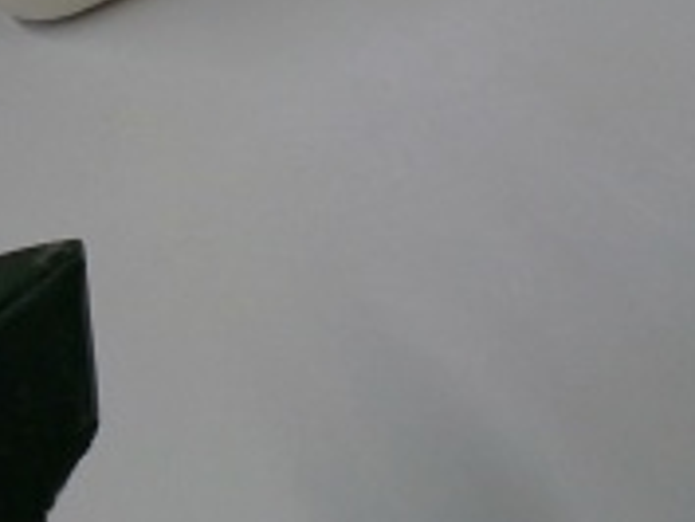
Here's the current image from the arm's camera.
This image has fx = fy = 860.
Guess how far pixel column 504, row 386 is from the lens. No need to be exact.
22 cm
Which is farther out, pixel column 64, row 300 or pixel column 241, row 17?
pixel column 241, row 17
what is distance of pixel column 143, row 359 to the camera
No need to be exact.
25 cm
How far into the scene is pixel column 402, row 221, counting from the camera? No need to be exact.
26 cm
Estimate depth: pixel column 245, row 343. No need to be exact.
25 cm
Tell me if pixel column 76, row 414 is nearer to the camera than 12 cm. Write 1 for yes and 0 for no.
1
